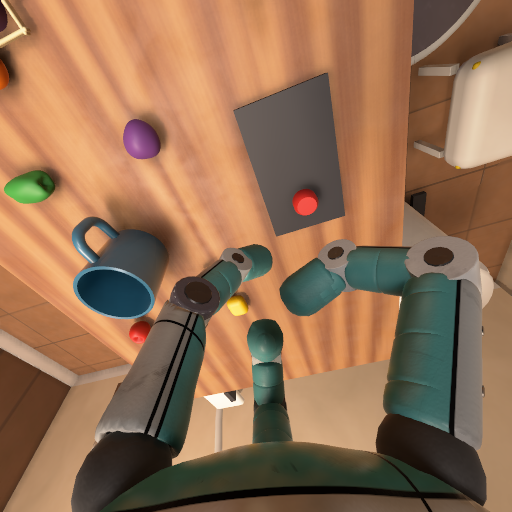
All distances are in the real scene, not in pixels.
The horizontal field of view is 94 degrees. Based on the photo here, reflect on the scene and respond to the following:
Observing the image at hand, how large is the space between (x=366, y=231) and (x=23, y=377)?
242.9cm

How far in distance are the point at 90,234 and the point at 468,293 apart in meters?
0.37

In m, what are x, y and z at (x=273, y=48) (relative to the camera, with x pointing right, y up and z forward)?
(0.015, 0.179, 0.206)

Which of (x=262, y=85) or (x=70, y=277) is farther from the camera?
(x=70, y=277)

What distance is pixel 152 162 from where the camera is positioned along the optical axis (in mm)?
259

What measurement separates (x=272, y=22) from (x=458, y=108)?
2.745ft

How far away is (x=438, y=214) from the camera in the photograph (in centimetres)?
123.5

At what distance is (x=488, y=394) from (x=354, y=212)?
1.43m

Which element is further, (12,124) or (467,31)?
(467,31)

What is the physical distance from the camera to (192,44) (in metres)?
0.20

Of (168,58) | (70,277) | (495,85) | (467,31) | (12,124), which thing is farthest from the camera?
(467,31)

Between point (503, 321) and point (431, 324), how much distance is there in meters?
1.87

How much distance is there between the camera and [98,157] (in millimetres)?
253

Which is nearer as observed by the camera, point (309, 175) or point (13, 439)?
point (309, 175)

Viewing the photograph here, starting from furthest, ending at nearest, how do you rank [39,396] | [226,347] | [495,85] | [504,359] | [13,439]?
[39,396] > [13,439] > [504,359] > [495,85] > [226,347]

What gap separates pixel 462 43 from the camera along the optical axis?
82.6cm

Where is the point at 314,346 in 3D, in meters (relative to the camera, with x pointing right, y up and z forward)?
(0.120, -0.185, 0.489)

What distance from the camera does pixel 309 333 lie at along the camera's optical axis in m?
0.46

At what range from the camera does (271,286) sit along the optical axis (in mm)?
380

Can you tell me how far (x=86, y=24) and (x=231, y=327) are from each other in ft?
1.35

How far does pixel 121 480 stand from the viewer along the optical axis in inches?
1.53

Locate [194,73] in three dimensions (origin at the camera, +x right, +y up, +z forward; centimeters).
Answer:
(-5.5, 16.3, 21.4)

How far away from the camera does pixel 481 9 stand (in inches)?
30.58
